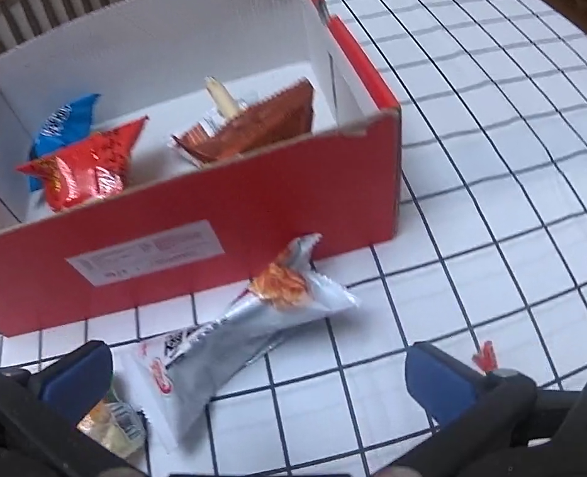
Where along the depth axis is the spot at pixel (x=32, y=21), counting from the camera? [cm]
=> 93.8 centimeters
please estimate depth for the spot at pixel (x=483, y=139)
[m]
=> 0.319 meters
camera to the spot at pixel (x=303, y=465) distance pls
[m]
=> 0.217 meters
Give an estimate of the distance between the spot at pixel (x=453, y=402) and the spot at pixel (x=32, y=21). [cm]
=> 122.3 centimeters
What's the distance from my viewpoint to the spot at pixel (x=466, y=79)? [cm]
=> 35.8 centimeters
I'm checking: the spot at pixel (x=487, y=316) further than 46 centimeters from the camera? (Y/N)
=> N
